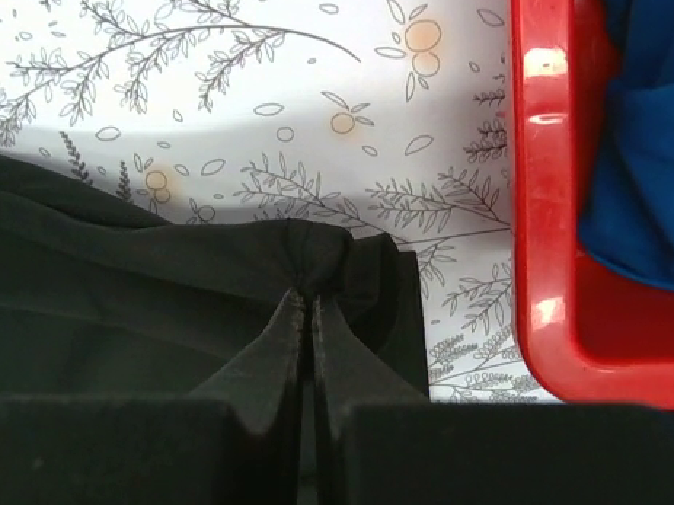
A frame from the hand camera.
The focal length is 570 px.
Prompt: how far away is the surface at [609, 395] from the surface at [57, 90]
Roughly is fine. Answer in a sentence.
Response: In the real scene, the surface at [57, 90] and the surface at [609, 395] are separated by 22 centimeters, point to point.

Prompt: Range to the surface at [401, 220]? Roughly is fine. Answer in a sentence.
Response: The estimated depth of the surface at [401, 220] from the camera is 22 centimeters.

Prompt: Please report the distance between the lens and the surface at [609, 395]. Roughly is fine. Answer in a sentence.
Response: From where the picture was taken, the surface at [609, 395] is about 15 centimeters away.

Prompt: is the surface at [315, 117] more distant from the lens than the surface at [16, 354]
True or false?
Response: False.

